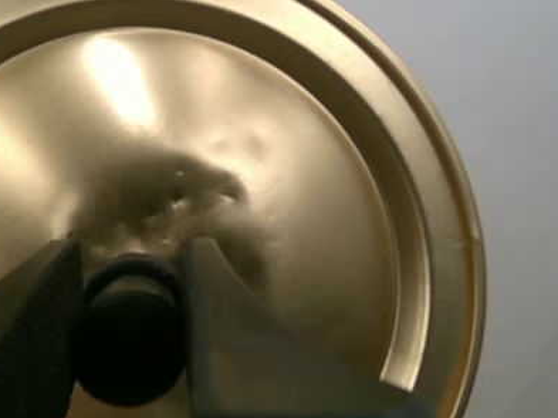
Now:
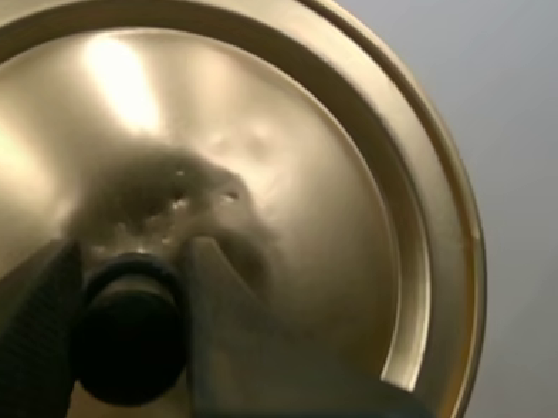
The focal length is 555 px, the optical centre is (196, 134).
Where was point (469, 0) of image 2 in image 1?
[483, 29]
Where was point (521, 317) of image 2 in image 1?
[547, 350]
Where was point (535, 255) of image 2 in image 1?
out of view
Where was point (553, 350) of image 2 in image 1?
out of view
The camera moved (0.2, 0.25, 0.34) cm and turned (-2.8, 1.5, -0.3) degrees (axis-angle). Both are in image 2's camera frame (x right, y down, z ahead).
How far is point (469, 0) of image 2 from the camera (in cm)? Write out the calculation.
Match in image 1: (483, 29)
Lens distortion: small
Corrected for the turn = (483, 29) rotated by (2.8, -1.5, 0.3) degrees = (468, 4)
Parallax in y = 4 - 0 = 4 px, too small to triangulate
Estimated depth ~ 42.7 cm
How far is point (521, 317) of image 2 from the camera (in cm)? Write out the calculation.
Match in image 1: (547, 350)
Lens distortion: too large to triangulate
Estimated depth ~ 50.9 cm
